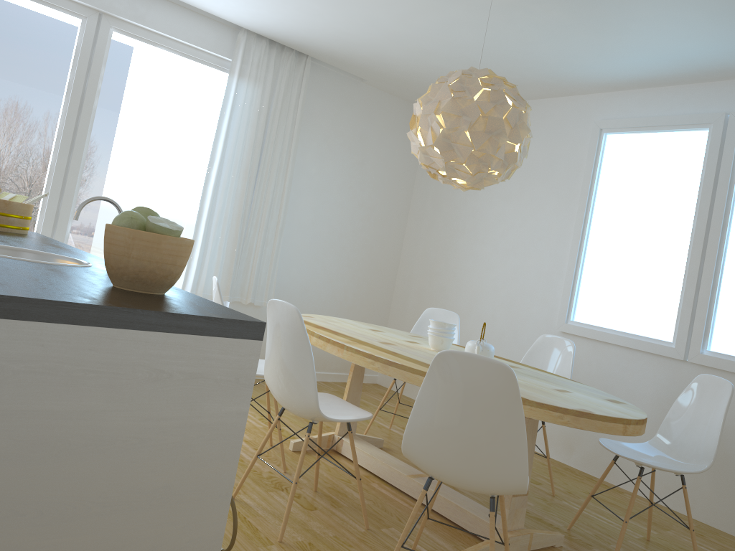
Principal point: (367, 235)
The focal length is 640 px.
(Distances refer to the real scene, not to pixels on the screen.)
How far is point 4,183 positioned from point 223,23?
1.93 m

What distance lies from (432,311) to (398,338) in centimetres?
92

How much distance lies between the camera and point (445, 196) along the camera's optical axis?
5.84m

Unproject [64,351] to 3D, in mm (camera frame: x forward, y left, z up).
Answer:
(1120, 533, -205)

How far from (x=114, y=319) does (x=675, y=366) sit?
12.4 feet

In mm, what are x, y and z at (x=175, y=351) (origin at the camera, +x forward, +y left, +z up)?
(1245, 376, -228)

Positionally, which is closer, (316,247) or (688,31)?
(688,31)

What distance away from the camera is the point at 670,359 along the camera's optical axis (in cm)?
403

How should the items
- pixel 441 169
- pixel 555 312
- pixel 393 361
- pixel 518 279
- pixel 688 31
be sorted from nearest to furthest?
1. pixel 393 361
2. pixel 441 169
3. pixel 688 31
4. pixel 555 312
5. pixel 518 279

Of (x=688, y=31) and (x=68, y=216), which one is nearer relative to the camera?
(x=688, y=31)

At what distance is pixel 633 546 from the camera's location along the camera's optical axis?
3123 mm

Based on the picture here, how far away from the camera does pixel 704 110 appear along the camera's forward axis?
414 cm

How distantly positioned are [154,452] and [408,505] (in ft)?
7.04

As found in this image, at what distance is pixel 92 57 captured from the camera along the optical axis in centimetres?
439

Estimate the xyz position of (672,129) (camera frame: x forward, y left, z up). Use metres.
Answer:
(4.25, -2.04, 0.71)

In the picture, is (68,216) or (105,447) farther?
(68,216)

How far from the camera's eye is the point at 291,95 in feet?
17.1

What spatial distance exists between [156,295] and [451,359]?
0.98 m

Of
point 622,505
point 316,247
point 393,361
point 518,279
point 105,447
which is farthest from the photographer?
point 316,247

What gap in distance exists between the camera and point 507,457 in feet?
6.60

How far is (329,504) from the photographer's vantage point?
292cm

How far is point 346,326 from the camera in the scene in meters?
3.74

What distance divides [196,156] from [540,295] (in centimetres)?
285
